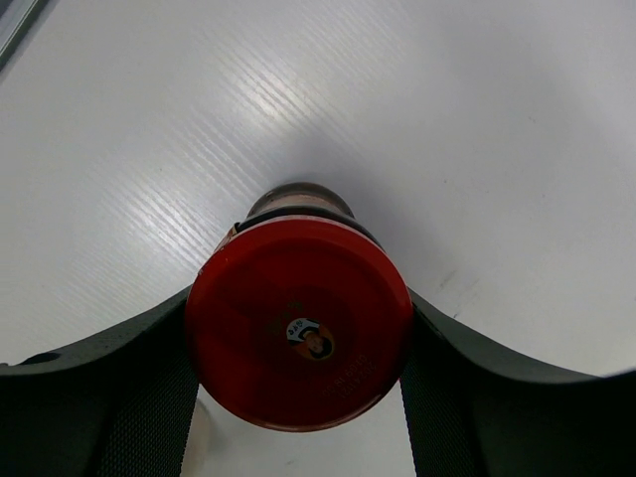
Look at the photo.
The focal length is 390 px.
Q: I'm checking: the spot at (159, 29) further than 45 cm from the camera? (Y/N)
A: N.
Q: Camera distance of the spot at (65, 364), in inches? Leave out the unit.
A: 2.8
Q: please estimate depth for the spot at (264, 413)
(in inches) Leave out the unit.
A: 4.4
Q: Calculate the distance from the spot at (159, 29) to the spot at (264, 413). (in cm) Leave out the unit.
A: 20.1
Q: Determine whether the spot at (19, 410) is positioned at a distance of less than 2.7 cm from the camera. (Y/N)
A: N.
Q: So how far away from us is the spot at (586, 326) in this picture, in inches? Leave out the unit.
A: 10.3
